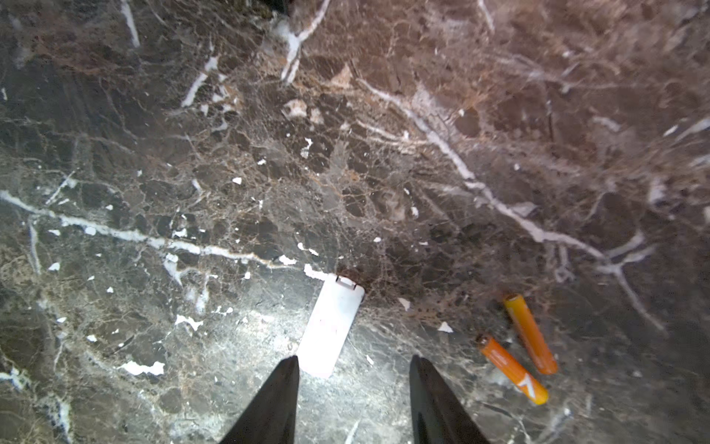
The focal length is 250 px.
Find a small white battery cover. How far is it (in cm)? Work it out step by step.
Pixel: (330, 326)
Edge pixels: (309, 373), (348, 278)
Apparent size = sqrt((348 - 309)^2 + (373 - 278)^2) = 103 px
Physical size: about 6.3 cm
Distance from the camera = focal length * physical size / apparent size = 250 * 6.3 / 103 = 15.3 cm
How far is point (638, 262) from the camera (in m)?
0.148
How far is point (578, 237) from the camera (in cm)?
15.0
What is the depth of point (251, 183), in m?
0.167
